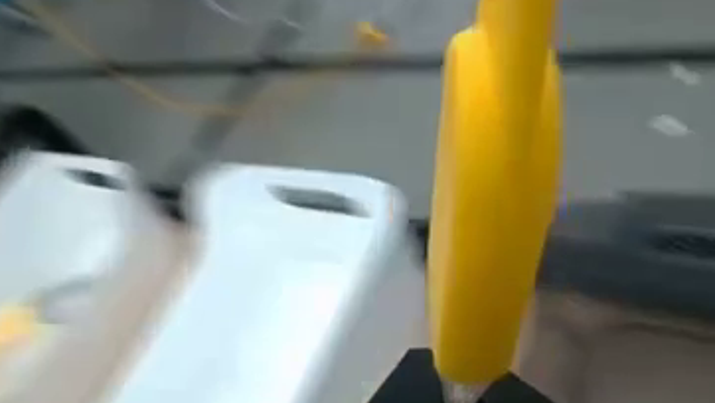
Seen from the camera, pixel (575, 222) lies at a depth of 26.4 centimetres.
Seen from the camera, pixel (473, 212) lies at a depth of 7.7 centimetres.
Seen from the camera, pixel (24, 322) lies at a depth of 41.2 centimetres.
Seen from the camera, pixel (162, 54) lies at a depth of 284.7 centimetres.
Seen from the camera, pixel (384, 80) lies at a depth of 209.8 centimetres.
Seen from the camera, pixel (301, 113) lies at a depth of 217.1 centimetres.
